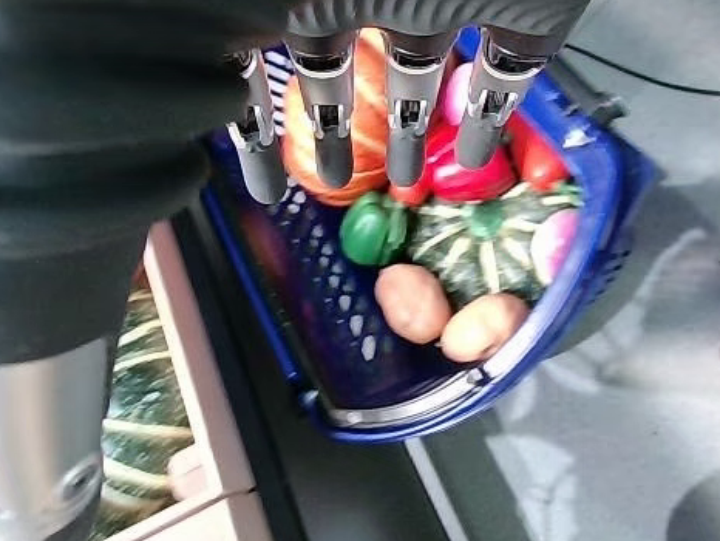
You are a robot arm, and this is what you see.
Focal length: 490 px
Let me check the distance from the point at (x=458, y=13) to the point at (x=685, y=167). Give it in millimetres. 613 mm
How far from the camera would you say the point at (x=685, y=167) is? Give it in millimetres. 574 mm
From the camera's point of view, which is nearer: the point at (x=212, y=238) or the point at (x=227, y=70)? the point at (x=227, y=70)
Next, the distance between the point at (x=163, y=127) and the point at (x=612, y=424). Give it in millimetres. 689 mm
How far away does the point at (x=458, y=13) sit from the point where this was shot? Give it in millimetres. 86 mm
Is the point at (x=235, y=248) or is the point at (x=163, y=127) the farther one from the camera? the point at (x=235, y=248)
